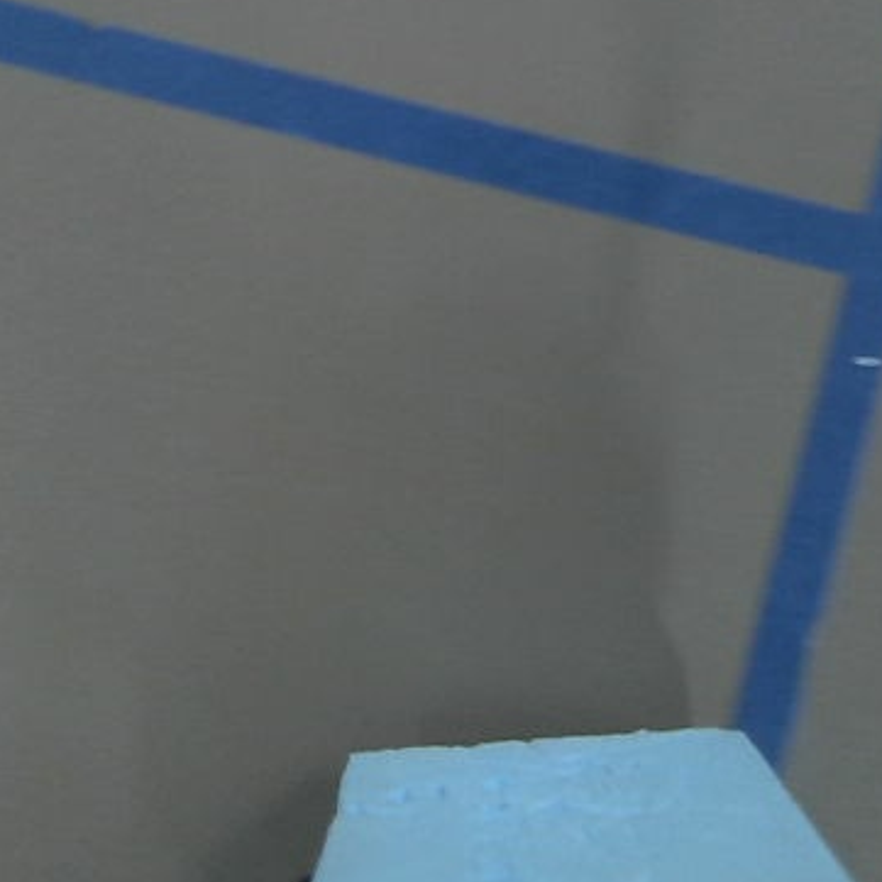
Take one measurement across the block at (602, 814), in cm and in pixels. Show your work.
Physical span ≈ 5.7 cm
Endpoints: (338, 814), (802, 814)
Apparent span = 802 - 338 = 464 px
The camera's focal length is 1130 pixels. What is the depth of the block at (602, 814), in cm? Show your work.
Depth = focal length · physical span / apparent span = 1130 · 5.7 / 464 = 13.9 cm
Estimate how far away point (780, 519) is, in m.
0.184
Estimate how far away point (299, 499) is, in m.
0.183
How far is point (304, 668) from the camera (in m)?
0.183
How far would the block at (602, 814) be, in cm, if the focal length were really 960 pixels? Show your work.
Depth = focal length · physical span / apparent span = 960 · 5.7 / 464 = 11.8 cm
